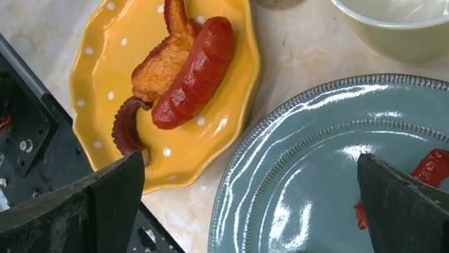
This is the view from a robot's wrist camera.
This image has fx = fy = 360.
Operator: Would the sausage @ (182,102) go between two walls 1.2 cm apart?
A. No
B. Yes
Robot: A. No
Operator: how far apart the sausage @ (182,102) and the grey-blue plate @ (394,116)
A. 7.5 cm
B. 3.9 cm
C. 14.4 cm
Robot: C. 14.4 cm
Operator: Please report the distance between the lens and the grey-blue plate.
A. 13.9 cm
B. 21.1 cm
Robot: B. 21.1 cm
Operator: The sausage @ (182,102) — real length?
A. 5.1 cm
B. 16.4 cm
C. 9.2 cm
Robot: C. 9.2 cm
